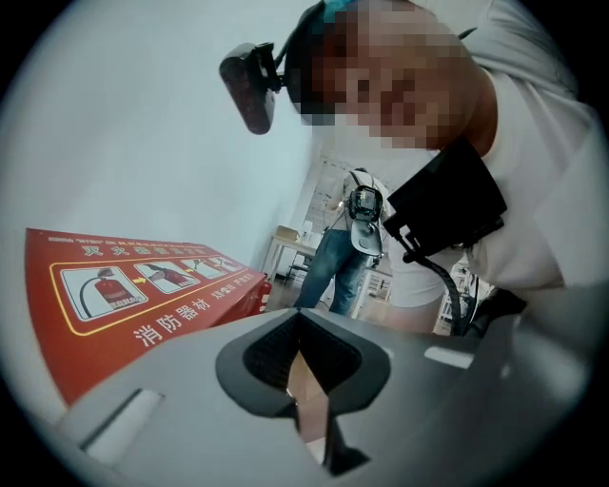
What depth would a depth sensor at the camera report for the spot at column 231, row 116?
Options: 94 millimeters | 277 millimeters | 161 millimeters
277 millimeters
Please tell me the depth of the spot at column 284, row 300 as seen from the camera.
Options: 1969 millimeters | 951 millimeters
1969 millimeters
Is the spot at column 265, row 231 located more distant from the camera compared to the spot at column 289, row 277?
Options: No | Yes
No
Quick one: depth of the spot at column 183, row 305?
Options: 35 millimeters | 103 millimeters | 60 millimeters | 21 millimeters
103 millimeters
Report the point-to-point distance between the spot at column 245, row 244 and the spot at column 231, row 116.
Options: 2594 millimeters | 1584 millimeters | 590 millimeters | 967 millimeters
590 millimeters
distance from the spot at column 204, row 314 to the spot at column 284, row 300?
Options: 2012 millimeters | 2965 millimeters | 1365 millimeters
2012 millimeters
